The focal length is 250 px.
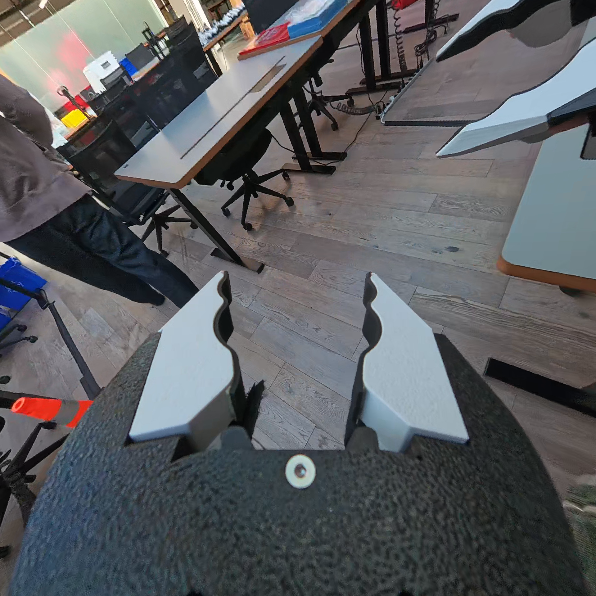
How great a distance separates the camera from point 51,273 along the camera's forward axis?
125.21 inches

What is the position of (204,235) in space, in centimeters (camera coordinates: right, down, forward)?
(-85.2, -56.9, 228.5)

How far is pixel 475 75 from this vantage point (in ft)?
6.653

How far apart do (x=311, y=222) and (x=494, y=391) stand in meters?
1.427

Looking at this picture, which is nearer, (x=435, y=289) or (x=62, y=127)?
(x=435, y=289)

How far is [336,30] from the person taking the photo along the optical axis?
150.3cm

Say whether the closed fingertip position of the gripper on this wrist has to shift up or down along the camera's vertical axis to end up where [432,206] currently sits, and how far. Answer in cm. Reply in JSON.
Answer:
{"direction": "up", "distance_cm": 53.4}

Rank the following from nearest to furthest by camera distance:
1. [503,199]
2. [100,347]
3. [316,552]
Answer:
[316,552], [503,199], [100,347]

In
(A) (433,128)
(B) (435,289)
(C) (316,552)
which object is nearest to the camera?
(C) (316,552)

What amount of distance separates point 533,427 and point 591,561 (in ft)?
2.451

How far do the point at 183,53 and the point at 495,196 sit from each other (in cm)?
349.5

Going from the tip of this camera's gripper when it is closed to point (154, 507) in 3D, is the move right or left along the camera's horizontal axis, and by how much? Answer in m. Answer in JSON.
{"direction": "left", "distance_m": 0.026}

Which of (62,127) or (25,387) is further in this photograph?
(62,127)

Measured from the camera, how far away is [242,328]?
5.117ft

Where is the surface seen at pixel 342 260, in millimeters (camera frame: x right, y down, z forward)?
(276, -233, 1547)

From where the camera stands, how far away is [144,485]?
0.050 metres

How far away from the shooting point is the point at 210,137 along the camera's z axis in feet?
3.957

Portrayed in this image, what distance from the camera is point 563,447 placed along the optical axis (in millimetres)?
813

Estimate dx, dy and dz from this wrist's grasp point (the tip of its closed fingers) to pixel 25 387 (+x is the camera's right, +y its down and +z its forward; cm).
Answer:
(-230.1, 77.5, 196.2)

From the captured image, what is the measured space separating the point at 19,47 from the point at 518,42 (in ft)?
23.322

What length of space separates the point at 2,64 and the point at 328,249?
6.595 m

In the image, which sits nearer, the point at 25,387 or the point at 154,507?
the point at 154,507

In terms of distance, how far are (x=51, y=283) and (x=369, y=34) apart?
426.2 centimetres

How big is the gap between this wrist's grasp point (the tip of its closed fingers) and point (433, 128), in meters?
2.372

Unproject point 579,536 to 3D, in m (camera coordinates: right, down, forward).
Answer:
(0.354, 0.300, 0.315)

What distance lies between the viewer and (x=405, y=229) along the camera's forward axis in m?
1.492

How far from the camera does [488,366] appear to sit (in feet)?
3.254
